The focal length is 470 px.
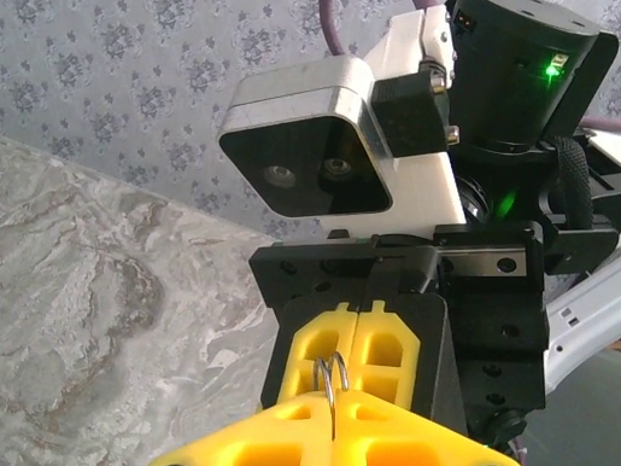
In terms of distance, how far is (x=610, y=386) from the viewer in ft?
2.358

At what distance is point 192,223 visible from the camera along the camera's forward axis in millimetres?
654

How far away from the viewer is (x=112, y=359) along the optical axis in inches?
17.98

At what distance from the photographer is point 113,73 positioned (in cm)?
65.5

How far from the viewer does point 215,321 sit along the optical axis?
538mm

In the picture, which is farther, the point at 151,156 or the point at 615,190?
the point at 151,156

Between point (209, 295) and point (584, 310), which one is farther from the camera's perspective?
point (209, 295)

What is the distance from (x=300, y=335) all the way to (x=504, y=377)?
79 millimetres

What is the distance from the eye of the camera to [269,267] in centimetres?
17.2

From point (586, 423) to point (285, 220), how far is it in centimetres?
52.4

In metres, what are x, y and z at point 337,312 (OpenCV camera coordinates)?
(0.008, 0.024, 0.144)

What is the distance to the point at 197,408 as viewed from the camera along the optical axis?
17.65 inches

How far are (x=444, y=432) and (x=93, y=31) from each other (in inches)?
27.48

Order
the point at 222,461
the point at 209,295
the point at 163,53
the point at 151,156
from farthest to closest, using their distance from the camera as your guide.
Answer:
the point at 151,156, the point at 163,53, the point at 209,295, the point at 222,461

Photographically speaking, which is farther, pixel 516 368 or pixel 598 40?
pixel 598 40

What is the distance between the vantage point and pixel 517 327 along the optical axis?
15.6cm

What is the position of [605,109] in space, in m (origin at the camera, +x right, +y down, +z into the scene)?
(0.391, -0.164, 0.610)

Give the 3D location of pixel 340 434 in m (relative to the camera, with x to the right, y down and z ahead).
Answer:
(0.005, 0.031, 0.072)

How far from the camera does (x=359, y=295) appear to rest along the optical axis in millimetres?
151

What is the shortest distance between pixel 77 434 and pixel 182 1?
49.9 cm

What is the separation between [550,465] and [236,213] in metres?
0.553

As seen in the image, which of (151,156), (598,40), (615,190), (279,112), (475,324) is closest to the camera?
(279,112)
